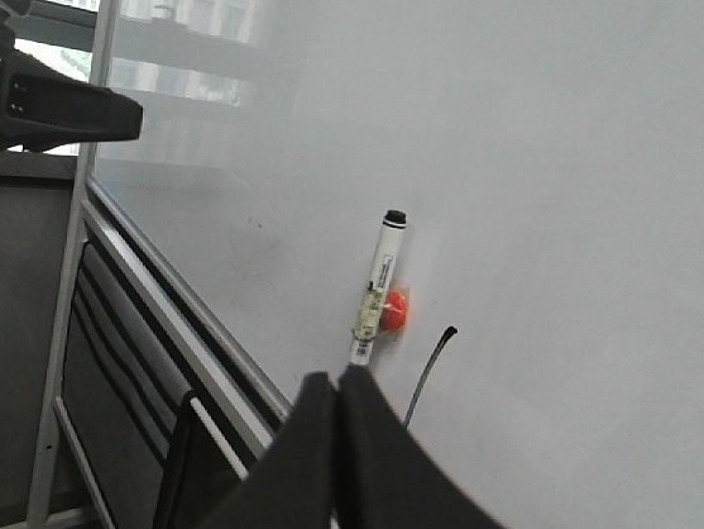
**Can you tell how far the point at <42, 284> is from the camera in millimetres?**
987

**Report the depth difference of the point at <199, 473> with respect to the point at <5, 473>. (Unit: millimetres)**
-431

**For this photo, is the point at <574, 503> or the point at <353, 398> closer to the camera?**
point at <353, 398>

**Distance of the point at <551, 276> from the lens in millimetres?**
335

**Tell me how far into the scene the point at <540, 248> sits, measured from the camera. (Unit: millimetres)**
340

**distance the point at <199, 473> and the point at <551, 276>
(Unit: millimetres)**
496

